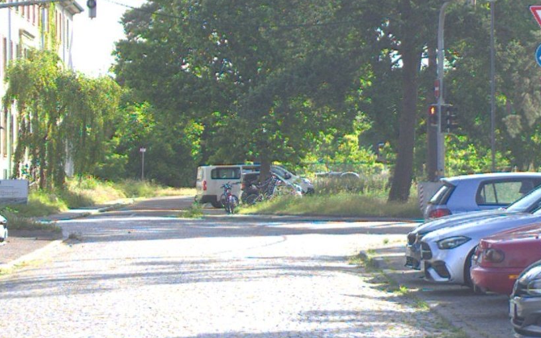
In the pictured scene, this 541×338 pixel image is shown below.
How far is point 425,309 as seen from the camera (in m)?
26.1

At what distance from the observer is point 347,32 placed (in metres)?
74.8

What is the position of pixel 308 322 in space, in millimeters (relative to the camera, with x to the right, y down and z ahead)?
(378, 1511, 22522)

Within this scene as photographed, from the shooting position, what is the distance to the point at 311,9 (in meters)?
76.4

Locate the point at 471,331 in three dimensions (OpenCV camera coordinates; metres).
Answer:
(1.98, 1.59, 22.42)

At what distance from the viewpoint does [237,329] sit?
70.4 feet

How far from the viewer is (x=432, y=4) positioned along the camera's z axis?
7810cm

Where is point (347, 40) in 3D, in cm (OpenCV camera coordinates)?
(266, -440, 7824)

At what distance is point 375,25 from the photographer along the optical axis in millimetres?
73824

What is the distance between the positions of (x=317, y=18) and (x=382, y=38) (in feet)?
7.55

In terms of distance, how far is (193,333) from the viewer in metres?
20.9

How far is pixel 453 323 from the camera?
77.1ft

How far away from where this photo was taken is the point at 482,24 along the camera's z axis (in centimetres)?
7295
